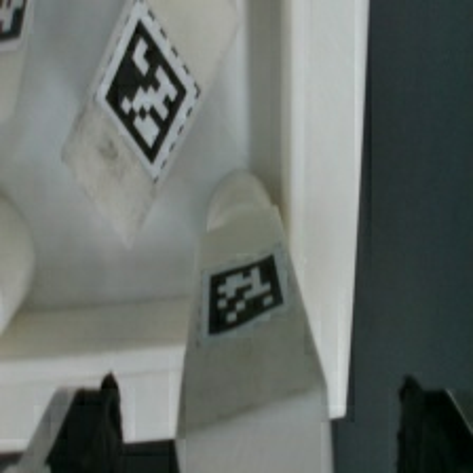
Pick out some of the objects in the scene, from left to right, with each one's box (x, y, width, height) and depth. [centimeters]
- white bottle: [0, 196, 36, 138]; 14.8 cm
- white box: [0, 0, 367, 418]; 13.9 cm
- white bottle: [0, 0, 34, 122]; 13.0 cm
- white bottle: [177, 173, 157, 300]; 7.1 cm

